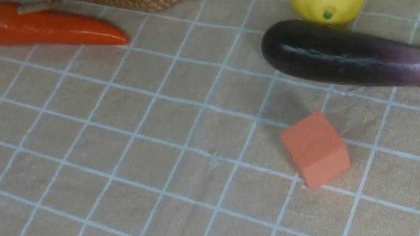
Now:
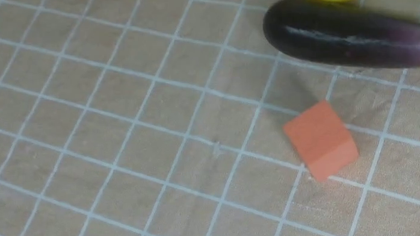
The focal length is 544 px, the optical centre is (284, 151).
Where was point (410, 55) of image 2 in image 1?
[399, 73]
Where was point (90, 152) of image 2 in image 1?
[89, 162]
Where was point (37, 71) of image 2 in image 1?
[40, 88]
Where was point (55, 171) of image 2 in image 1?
[53, 181]
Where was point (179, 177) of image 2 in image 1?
[176, 187]
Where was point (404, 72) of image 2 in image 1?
[393, 90]
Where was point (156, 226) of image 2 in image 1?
[151, 233]
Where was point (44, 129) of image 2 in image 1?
[44, 141]
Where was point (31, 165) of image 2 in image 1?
[30, 175]
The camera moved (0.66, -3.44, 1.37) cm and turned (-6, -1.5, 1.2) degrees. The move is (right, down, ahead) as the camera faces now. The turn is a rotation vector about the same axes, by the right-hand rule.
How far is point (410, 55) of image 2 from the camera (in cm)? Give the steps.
Same point in image 1: (399, 73)
Lens distortion: small
Corrected for the turn = (399, 73) rotated by (6, 1.5, -1.2) degrees = (414, 10)
Parallax in y = 10 − 55 = -45 px
Pixels from centre = 10 − 151 = -141 px
Depth = (focal length × move down − pixels from centre × move ahead) ÷ parallax = (544 × (-3.44) − (-141) × 1.37) ÷ (-45) = (-1871.36 − (-193.17)) ÷ (-45) = -1678.19 ÷ (-45) = 37.3 cm
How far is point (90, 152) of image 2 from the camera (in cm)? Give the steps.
Same point in image 1: (89, 162)
Lens distortion: small
Corrected for the turn = (89, 162) rotated by (6, 1.5, -1.2) degrees = (104, 109)
Parallax in y = 109 − 152 = -43 px
Pixels from centre = 109 − 151 = -42 px
Depth = (focal length × move down − pixels from centre × move ahead) ÷ parallax = (544 × (-3.44) − (-42) × 1.37) ÷ (-43) = (-1871.36 − (-57.54)) ÷ (-43) = -1813.82 ÷ (-43) = 42.2 cm
